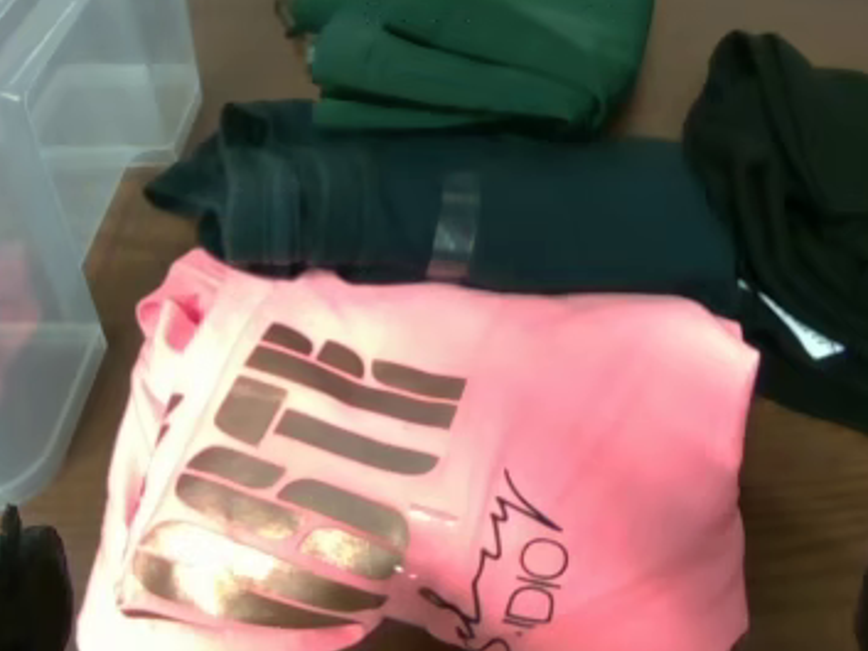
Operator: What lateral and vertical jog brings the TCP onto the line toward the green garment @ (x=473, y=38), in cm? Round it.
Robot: Roughly 0 cm right and 4 cm up.
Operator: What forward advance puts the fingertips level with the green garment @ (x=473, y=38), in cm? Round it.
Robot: I'd say 27 cm.
